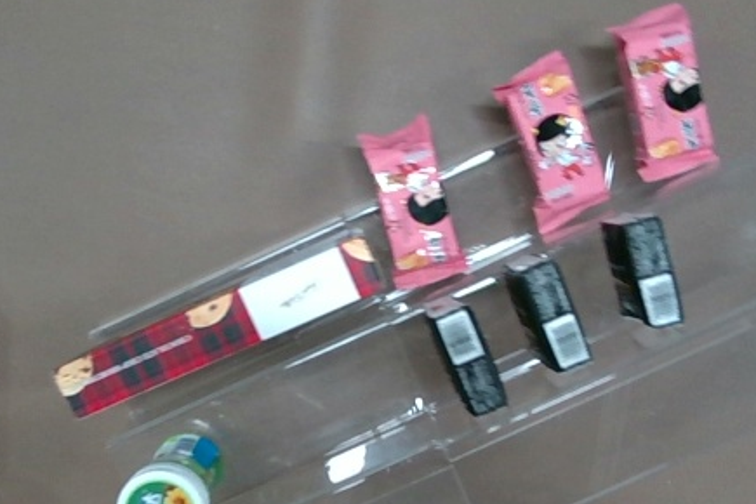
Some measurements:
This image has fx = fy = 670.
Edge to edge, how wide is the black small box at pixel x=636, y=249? About 3.7 centimeters.
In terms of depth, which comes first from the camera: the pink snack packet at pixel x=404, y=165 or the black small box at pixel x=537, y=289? The black small box.
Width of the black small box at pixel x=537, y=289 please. About 3.6 centimeters.
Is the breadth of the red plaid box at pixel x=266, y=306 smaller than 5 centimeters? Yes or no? Yes.
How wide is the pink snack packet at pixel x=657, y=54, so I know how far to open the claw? About 5.2 centimeters.
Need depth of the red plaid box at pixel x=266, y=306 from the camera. About 45.9 centimeters.
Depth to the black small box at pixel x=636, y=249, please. About 42.7 centimeters.
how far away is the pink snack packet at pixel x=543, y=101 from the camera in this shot About 49.0 centimeters.
